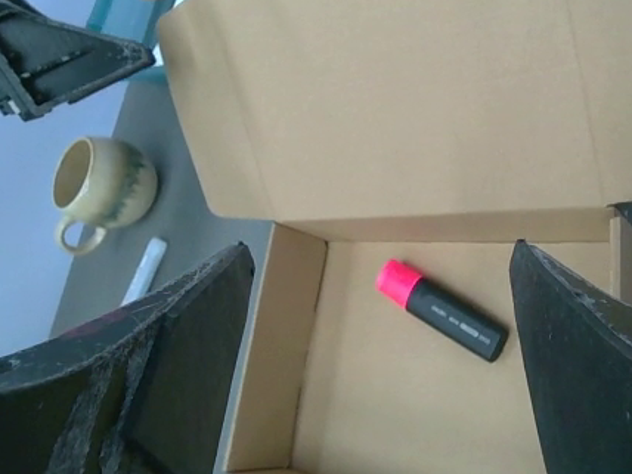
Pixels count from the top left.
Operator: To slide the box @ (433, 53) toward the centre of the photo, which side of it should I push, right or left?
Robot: right
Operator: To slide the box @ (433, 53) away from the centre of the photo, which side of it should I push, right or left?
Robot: left
